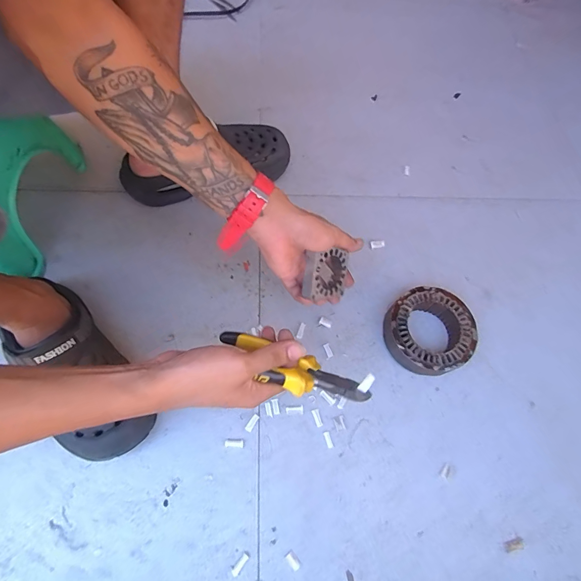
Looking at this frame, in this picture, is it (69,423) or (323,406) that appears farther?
(323,406)

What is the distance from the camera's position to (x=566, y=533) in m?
0.459

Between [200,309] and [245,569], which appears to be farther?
[200,309]

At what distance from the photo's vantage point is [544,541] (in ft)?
1.496

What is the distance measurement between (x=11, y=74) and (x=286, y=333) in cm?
40.6

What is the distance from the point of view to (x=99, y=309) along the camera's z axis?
534 millimetres

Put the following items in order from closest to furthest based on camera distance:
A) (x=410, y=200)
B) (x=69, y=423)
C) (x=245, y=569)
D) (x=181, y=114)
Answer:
(x=69, y=423) < (x=181, y=114) < (x=245, y=569) < (x=410, y=200)

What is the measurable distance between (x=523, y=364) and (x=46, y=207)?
782 mm

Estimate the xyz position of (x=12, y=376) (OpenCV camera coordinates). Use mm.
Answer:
(-207, 64, 276)

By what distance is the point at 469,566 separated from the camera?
44.3 cm

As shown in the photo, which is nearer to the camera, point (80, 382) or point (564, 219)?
point (80, 382)

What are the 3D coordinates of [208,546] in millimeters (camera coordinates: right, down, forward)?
(-95, 298, 432)

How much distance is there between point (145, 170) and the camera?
571 mm

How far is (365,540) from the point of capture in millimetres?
443

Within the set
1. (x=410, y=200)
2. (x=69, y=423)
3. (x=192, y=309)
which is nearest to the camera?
(x=69, y=423)

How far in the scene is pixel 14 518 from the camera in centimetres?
42.9

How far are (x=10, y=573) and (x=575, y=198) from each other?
0.997 metres

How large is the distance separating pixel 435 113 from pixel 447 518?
0.716 meters

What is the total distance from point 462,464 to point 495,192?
47.4 cm

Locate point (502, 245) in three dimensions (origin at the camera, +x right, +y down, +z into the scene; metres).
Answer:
(0.363, -0.077, 0.633)

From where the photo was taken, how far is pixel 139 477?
1.490 ft

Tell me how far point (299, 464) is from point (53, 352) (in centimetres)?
31.8

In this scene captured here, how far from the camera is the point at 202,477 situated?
459 millimetres
